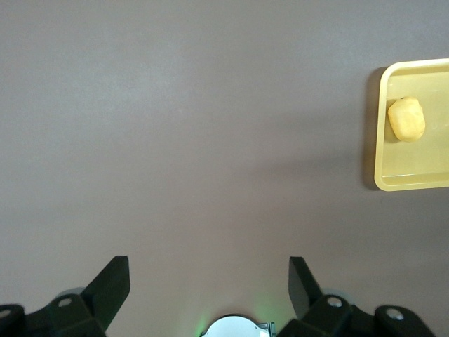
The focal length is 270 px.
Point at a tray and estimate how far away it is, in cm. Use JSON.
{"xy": [415, 165], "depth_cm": 58.7}
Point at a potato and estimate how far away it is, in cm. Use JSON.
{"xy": [405, 116], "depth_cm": 53.8}
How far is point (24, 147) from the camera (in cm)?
57.8
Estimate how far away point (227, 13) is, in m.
0.515
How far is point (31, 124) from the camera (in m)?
0.567
